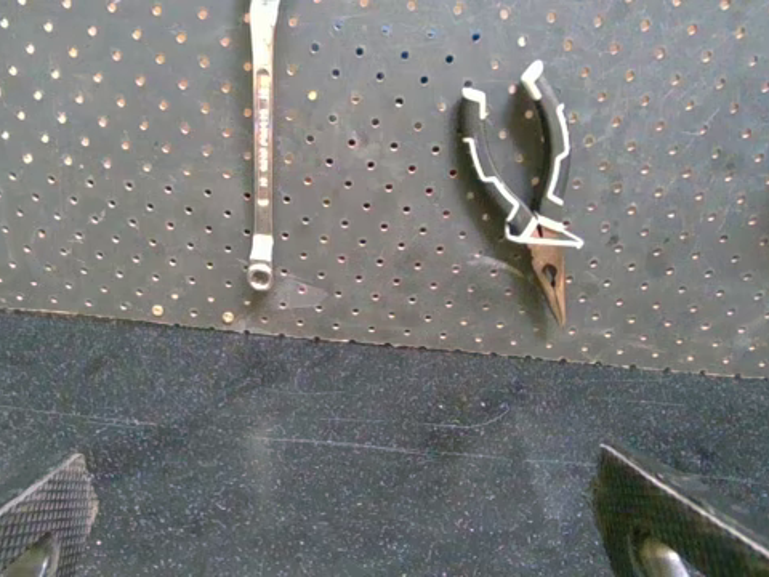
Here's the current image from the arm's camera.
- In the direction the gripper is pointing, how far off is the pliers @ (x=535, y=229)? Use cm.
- About 24 centimetres.
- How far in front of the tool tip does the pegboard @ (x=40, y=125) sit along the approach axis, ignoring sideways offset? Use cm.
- About 25 centimetres.
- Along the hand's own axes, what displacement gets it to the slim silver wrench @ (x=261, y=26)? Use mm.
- 54 millimetres to the left, 77 millimetres up and 246 millimetres forward.
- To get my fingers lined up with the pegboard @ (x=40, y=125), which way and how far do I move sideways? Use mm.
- 199 millimetres to the left.
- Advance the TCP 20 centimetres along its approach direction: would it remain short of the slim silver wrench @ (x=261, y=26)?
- Yes.
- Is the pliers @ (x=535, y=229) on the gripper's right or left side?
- Right.
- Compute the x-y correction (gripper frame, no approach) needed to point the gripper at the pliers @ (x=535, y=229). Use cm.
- 11 centimetres to the right and 4 centimetres down.
